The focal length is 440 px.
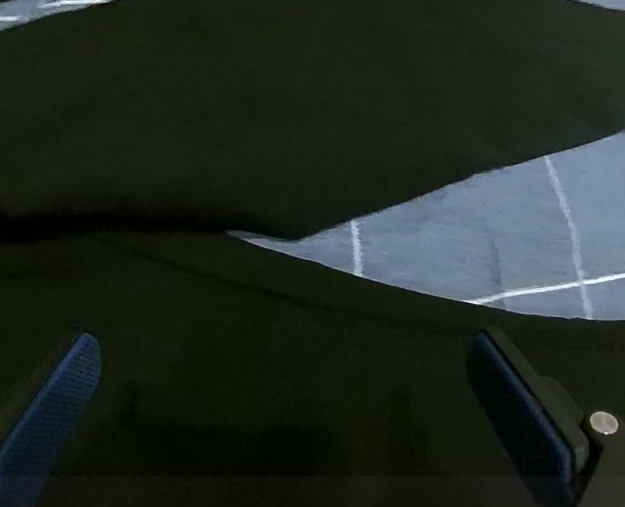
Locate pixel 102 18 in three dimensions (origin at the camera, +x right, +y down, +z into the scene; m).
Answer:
(-0.140, -0.155, 0.235)

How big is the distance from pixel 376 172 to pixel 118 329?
0.141 meters

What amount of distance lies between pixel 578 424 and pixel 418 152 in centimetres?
17.1

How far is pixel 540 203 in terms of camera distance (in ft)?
0.707

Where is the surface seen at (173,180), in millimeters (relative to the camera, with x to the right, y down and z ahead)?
(-63, -32, 188)

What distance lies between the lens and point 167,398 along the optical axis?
0.157m

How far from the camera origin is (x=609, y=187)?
0.225 m

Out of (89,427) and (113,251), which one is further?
(113,251)

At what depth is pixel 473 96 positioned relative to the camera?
238 mm

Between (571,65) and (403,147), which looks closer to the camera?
(403,147)

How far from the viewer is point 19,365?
0.498 ft

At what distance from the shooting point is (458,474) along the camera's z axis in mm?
155

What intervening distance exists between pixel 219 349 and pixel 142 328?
3.3cm

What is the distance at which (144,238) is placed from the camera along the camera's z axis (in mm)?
181

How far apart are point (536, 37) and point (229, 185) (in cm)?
26.0

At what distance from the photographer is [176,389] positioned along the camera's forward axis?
16.0cm

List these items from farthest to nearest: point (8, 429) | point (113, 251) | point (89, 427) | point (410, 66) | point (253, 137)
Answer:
1. point (410, 66)
2. point (253, 137)
3. point (113, 251)
4. point (89, 427)
5. point (8, 429)

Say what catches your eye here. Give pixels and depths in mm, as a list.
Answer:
- blue checked bedsheet (604,219): 215 mm
